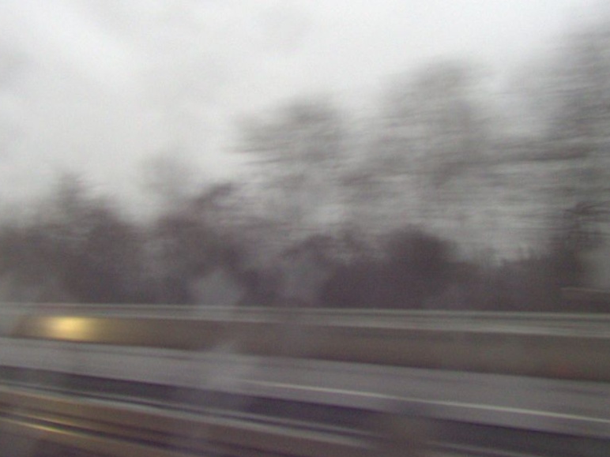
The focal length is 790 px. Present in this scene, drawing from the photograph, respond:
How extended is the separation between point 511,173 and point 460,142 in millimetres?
1877

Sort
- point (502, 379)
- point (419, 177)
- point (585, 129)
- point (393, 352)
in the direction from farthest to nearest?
point (419, 177), point (585, 129), point (393, 352), point (502, 379)

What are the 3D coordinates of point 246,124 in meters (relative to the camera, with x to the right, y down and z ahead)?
(-1.97, -3.34, 26.29)

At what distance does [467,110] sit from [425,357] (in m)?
21.6

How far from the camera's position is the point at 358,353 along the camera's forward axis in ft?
12.4

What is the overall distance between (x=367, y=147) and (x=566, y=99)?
652cm

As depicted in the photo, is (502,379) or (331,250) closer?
(502,379)

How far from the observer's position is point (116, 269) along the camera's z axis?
3143 cm

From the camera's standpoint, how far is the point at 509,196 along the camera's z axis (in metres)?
21.9

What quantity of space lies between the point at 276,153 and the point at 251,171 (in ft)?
3.97

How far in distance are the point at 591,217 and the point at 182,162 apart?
982 inches

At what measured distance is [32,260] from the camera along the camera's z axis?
34834 millimetres

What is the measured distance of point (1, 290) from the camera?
41.2m

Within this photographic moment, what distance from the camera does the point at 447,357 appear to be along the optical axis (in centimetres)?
342

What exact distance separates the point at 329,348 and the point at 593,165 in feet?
60.5

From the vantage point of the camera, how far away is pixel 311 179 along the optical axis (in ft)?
86.7

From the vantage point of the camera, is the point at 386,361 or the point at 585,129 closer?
the point at 386,361

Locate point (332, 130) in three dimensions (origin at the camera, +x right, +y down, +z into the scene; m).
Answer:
(0.88, -3.09, 25.96)

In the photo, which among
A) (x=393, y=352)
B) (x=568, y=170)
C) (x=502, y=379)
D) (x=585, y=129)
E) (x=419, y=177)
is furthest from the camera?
(x=419, y=177)

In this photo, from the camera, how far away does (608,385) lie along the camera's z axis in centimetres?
303

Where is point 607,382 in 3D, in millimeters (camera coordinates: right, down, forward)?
(1134, 564, 2995)

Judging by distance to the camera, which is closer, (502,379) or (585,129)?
(502,379)

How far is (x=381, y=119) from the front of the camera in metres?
25.1
